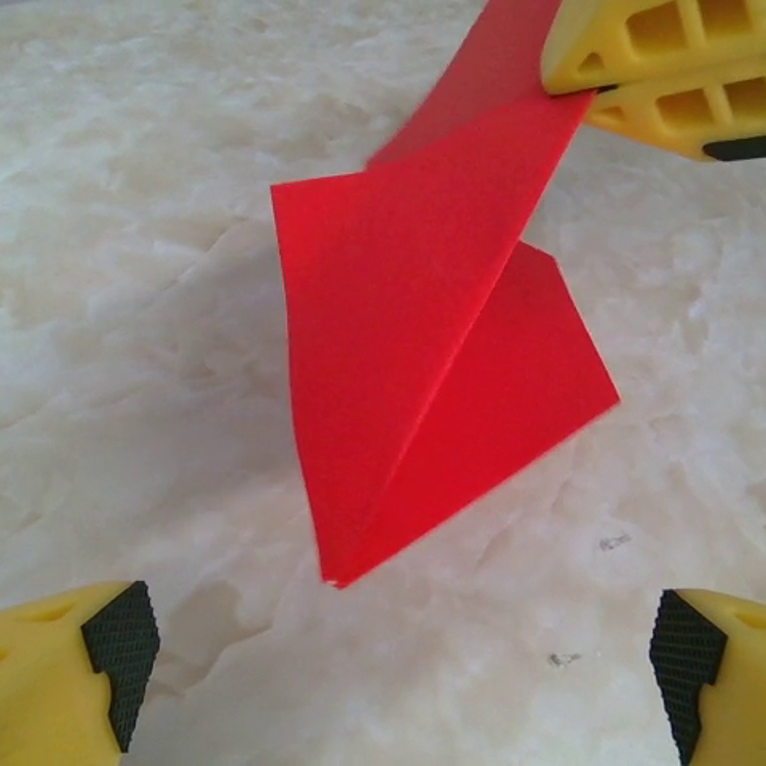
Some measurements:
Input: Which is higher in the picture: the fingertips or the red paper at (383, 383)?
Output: the red paper at (383, 383)
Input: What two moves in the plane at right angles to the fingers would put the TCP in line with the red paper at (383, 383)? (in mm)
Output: left by 4 and up by 19
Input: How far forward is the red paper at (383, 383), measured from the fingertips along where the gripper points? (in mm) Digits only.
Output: 41
